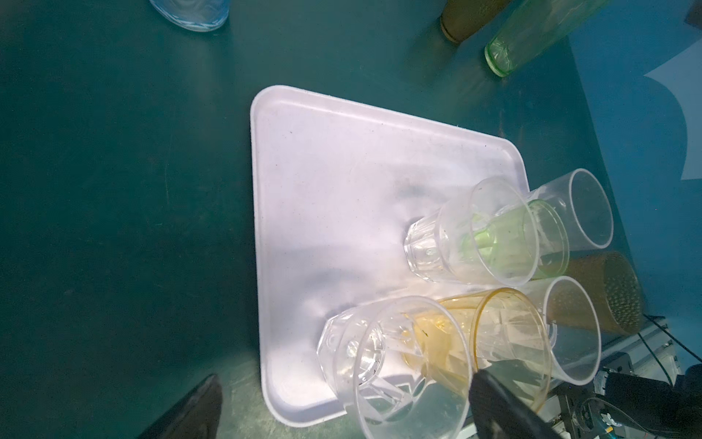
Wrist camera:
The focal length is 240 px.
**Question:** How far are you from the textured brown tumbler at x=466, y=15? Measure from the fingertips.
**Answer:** 44.8 centimeters in a straight line.

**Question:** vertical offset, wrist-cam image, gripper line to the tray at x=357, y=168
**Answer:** About 3.6 centimeters up.

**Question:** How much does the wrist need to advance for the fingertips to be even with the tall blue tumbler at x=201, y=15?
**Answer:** 19.5 centimeters along the approach axis.

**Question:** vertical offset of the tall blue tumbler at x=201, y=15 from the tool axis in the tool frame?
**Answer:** Nudge it 15.1 centimeters up.

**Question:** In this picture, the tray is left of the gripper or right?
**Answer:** Should be right.

